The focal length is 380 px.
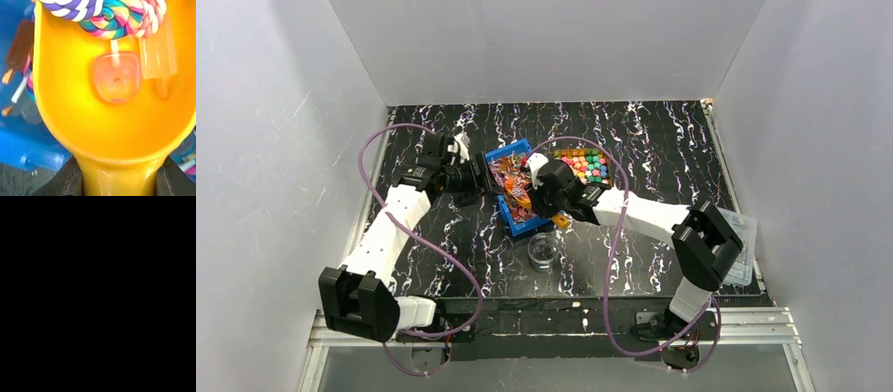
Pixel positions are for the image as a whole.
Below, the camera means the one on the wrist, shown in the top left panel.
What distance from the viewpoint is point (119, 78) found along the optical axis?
14.2cm

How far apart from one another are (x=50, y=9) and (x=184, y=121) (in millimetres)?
59

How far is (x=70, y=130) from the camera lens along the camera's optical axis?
0.403ft

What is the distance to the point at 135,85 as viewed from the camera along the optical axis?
141 millimetres

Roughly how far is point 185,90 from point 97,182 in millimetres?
44

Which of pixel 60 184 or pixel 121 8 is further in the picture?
pixel 121 8

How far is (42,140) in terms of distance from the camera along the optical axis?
0.191 metres

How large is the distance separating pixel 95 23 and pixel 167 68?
0.031 m

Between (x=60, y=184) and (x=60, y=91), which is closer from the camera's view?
(x=60, y=184)

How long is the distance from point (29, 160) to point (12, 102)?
0.040 metres

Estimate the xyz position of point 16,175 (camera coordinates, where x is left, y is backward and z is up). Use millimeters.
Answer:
(52, -245, -50)

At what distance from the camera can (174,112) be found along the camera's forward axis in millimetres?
127

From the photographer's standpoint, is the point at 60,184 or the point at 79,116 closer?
the point at 60,184

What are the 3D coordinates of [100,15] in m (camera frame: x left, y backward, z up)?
(-0.001, -0.136, 0.029)

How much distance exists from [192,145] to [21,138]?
87 mm

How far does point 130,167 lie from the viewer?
0.112 m

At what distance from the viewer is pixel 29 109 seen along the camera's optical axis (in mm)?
213

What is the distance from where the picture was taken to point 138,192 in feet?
0.366

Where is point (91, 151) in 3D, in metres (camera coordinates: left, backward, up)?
(0.002, -0.115, -0.017)

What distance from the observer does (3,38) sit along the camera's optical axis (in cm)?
18.2
